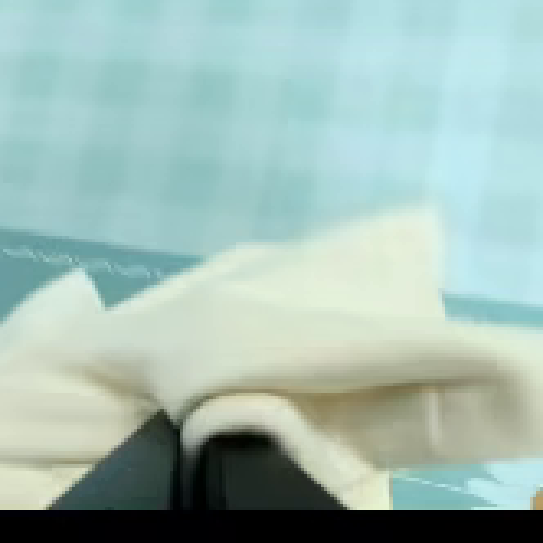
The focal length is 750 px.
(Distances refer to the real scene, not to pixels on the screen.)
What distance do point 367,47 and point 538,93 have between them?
12.3 centimetres

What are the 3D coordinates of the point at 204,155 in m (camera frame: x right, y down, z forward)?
(-0.052, -0.090, 0.581)

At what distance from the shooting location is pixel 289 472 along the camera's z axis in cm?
14.7

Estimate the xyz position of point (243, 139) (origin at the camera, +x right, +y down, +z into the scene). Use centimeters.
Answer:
(-2.2, -10.2, 57.8)

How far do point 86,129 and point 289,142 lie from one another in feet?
0.54

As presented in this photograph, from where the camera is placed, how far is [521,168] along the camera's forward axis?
21.49 inches

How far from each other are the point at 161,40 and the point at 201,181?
121mm

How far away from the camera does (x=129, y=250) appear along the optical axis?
1.904 ft

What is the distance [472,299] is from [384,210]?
0.09 m

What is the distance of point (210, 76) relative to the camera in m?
0.59

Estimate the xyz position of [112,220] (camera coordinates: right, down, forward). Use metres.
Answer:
(-0.125, -0.040, 0.585)

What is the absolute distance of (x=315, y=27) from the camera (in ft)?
1.91

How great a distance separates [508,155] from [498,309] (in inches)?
4.29

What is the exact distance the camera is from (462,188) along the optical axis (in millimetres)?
550

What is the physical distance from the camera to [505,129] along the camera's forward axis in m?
0.55

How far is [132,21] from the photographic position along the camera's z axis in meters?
0.60

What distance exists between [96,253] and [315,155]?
0.611ft

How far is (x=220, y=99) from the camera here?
1.918ft
